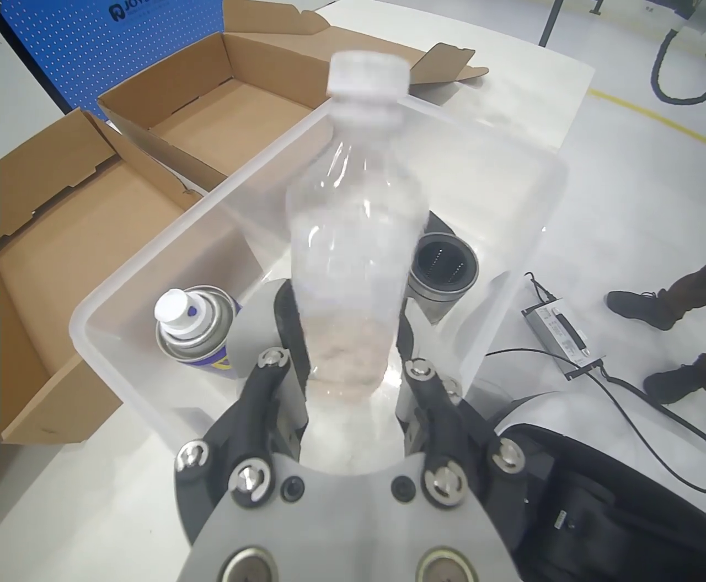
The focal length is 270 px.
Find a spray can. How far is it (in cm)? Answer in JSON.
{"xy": [194, 318], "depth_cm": 12.4}
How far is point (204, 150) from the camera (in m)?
0.346
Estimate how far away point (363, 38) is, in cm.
47.8
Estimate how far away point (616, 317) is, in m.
0.974
